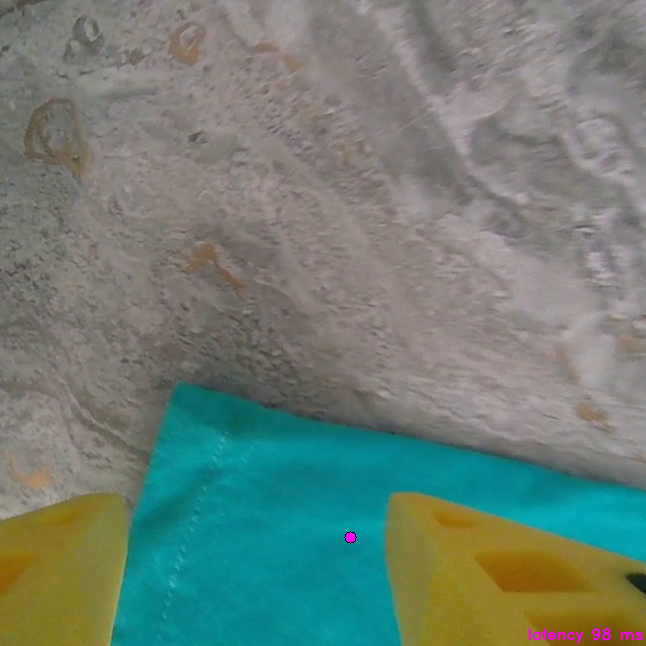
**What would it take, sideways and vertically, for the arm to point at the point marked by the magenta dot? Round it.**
Right by 2 cm, then down by 3 cm.

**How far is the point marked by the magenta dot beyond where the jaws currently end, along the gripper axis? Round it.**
2 cm.

